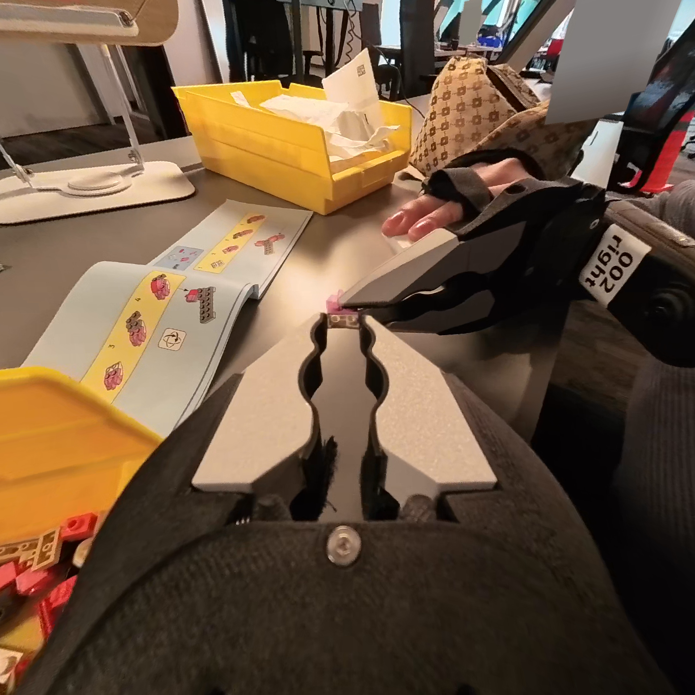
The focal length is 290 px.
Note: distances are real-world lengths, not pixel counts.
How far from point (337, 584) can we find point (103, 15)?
53.9 cm

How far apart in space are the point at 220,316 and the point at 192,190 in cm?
30.4

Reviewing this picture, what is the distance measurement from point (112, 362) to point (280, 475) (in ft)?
0.678

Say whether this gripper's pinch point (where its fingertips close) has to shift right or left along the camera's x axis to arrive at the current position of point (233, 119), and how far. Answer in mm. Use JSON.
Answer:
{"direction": "left", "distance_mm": 150}

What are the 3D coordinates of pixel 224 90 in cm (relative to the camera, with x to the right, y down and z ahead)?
(-19.4, -40.7, 46.1)

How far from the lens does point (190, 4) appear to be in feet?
11.472

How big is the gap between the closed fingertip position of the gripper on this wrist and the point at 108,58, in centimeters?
48.4

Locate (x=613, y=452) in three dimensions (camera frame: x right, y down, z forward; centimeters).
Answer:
(27.4, 10.8, 30.1)

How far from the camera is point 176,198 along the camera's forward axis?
399mm

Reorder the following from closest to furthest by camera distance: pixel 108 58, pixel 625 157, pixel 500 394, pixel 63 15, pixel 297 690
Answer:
pixel 297 690 < pixel 500 394 < pixel 63 15 < pixel 108 58 < pixel 625 157

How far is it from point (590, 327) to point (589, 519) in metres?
1.475

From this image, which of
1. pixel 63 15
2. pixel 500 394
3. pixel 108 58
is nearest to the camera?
pixel 500 394

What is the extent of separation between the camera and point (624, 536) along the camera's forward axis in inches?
6.75

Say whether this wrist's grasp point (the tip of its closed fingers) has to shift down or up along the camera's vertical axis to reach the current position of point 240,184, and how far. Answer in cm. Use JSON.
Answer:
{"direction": "up", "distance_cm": 23.9}

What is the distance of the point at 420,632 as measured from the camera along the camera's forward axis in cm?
4.1

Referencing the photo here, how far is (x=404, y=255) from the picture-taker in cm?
14.5

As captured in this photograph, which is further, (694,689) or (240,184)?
(240,184)

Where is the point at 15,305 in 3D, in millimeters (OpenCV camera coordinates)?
(-280, -35, 246)

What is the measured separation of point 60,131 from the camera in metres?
2.822

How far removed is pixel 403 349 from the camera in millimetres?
108

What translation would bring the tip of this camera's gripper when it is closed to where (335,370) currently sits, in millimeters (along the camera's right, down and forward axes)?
(-10, 33, 72)

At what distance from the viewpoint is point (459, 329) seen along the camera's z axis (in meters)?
0.190

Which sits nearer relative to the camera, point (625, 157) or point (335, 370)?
point (335, 370)

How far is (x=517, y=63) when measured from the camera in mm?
756

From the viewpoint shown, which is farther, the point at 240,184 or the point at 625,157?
the point at 625,157

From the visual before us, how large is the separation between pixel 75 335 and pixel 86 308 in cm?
2.2

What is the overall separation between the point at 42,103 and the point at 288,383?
173.37 inches
